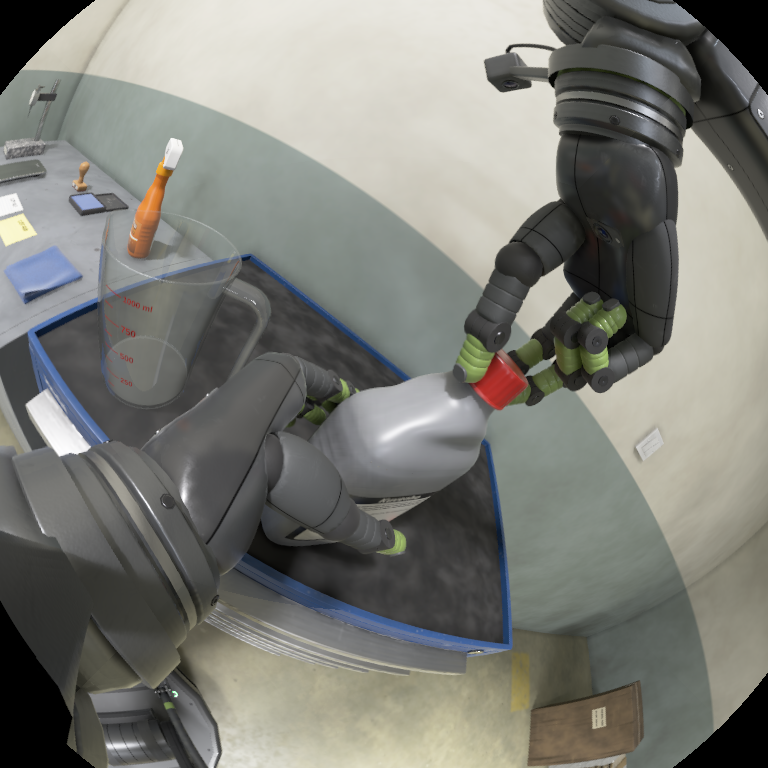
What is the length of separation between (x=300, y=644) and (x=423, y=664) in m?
0.15

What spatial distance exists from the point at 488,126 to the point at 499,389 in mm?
501

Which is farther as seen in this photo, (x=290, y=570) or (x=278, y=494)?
(x=290, y=570)

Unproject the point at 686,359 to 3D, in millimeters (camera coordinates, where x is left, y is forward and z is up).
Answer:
(-755, 437, 61)

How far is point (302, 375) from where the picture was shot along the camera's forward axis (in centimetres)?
13.3

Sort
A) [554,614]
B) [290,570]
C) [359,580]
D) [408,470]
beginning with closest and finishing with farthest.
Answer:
[408,470] → [290,570] → [359,580] → [554,614]

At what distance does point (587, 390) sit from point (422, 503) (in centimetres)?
45.9

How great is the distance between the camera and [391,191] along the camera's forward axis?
0.43m

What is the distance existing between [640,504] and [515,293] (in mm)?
1125

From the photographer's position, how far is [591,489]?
671mm

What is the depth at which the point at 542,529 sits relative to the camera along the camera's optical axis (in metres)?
0.78

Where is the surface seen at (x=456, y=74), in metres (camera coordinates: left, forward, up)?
(-0.128, 0.288, 0.548)

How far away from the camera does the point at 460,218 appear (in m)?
0.43

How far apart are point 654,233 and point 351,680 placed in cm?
146.4

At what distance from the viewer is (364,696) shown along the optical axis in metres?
0.70

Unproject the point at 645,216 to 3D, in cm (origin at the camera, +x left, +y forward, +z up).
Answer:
(-9.3, 6.0, 6.0)

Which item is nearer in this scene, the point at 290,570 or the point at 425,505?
the point at 290,570

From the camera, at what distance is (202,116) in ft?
1.18

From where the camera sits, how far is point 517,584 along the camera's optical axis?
1006 mm

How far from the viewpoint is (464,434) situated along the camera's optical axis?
15.3 centimetres

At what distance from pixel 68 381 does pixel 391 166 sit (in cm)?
54.5

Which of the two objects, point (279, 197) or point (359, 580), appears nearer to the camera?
point (359, 580)

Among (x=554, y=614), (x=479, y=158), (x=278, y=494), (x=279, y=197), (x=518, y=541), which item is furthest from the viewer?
(x=554, y=614)
